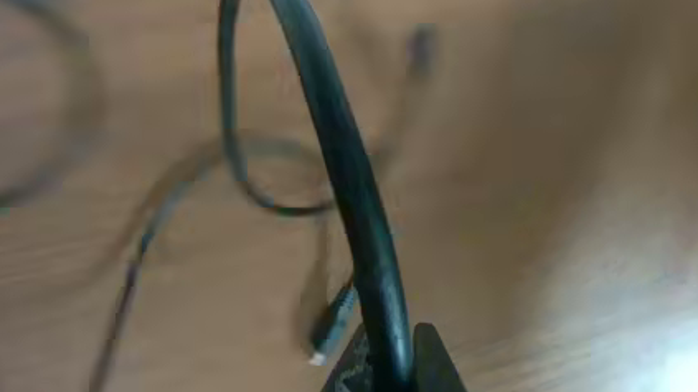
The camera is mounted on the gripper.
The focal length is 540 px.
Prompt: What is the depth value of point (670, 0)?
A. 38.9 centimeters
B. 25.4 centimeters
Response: A. 38.9 centimeters

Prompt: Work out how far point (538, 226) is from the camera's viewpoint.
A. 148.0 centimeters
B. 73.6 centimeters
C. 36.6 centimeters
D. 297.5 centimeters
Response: C. 36.6 centimeters

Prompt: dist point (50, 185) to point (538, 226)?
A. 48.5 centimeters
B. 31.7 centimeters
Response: B. 31.7 centimeters

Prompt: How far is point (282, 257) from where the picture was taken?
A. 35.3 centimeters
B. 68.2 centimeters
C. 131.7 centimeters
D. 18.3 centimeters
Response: A. 35.3 centimeters

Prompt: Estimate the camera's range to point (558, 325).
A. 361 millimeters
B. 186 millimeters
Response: A. 361 millimeters

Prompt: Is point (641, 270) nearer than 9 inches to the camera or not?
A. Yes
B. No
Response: B. No

